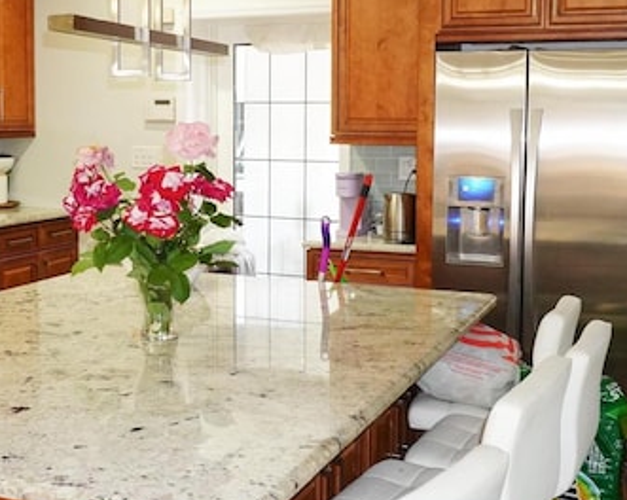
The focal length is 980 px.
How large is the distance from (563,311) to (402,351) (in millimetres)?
542

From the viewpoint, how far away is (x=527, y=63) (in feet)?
13.2

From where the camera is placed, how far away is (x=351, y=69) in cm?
467

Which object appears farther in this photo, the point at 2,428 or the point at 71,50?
the point at 71,50

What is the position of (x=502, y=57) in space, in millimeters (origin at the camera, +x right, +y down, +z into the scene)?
(778, -794, 4066)

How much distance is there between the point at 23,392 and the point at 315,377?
24.1 inches

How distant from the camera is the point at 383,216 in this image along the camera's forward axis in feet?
16.0

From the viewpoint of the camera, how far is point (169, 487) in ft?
4.91

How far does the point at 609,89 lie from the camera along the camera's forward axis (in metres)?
3.96

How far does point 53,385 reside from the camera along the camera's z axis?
6.65 feet

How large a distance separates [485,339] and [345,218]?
75.8 inches

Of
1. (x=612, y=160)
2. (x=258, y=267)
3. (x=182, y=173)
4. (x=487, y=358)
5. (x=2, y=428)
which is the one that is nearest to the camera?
(x=2, y=428)

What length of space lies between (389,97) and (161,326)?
2479 millimetres

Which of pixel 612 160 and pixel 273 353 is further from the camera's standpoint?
pixel 612 160

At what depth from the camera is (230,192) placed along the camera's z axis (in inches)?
93.7

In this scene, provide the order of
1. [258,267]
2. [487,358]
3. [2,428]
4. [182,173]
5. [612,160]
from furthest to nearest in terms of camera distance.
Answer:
[258,267] → [612,160] → [487,358] → [182,173] → [2,428]

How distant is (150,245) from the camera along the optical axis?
2.31 m

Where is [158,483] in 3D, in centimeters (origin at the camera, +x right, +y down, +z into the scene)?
(-24, 36, 151)

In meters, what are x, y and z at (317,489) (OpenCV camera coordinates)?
(0.01, 0.59, 2.47)

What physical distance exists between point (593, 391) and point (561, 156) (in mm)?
1762

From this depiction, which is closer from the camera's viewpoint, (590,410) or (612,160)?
(590,410)

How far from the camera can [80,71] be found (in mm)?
5635

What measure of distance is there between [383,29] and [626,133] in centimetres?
125
